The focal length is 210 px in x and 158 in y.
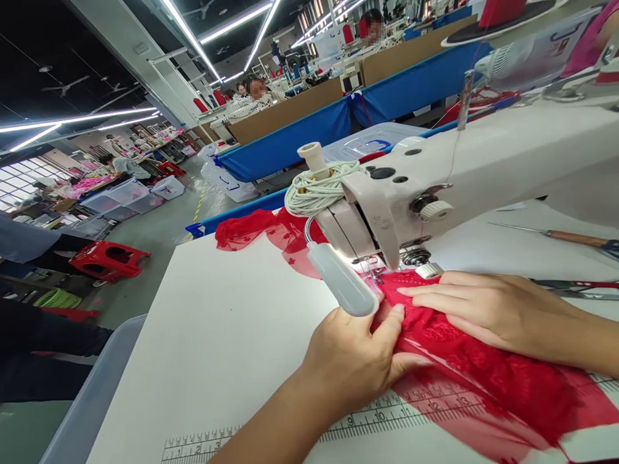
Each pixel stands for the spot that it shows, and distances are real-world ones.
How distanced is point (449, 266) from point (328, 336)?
7.99 inches

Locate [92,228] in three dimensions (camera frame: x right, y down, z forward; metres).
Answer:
(-4.150, -0.088, 3.568)

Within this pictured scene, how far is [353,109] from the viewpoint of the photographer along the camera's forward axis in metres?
1.437

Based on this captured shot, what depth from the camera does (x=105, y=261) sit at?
5.815ft

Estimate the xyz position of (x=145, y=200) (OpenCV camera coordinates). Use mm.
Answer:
(-2829, -711, 3290)

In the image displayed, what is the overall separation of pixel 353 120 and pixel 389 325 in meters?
1.819

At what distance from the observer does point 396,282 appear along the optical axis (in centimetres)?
29.6

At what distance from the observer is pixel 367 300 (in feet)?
0.479

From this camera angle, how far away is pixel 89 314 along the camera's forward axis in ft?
5.877

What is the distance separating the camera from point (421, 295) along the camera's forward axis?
9.57 inches

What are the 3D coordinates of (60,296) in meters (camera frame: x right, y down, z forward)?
(-2.587, 0.895, 1.919)

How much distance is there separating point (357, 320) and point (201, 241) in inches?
19.56

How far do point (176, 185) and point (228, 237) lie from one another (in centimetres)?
380.1

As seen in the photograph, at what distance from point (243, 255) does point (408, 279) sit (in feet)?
1.063

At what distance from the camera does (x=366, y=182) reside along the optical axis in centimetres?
14.3

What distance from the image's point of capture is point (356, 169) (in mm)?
144

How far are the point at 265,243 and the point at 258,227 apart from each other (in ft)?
0.240

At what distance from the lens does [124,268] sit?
6.112ft
